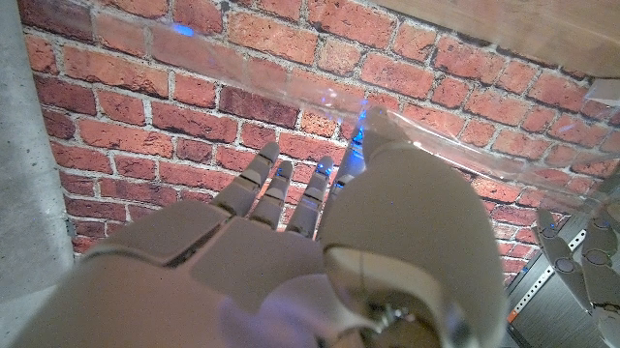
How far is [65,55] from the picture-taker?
16.93 inches

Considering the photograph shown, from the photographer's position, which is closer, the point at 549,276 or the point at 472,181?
the point at 472,181

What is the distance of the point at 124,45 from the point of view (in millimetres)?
434

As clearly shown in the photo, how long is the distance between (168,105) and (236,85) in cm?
16.3

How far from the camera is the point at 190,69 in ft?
1.514

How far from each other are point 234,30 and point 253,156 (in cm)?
25.3

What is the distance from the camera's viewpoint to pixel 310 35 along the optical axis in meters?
0.453

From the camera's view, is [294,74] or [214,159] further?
[214,159]

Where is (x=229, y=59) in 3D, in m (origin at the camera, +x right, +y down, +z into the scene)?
(-0.181, -0.242, 0.460)

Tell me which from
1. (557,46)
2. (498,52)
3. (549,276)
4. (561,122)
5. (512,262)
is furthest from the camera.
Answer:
(549,276)

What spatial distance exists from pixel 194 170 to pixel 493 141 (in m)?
0.813

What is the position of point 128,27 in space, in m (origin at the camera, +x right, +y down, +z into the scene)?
(-0.364, -0.280, 0.423)

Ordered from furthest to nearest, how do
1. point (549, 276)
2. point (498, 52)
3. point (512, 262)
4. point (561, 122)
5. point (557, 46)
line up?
point (549, 276) → point (512, 262) → point (561, 122) → point (498, 52) → point (557, 46)

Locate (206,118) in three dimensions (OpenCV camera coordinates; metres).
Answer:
(-0.252, -0.137, 0.506)

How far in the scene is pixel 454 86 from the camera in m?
0.523

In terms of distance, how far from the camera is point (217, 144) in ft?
1.753

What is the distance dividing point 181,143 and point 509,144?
87.5cm

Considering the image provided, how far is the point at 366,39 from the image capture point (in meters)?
0.463

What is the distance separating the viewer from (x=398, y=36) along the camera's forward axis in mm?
466

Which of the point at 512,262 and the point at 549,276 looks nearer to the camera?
the point at 512,262

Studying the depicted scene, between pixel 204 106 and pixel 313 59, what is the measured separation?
0.872 ft

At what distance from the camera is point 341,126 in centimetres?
53.9

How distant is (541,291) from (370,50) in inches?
85.10
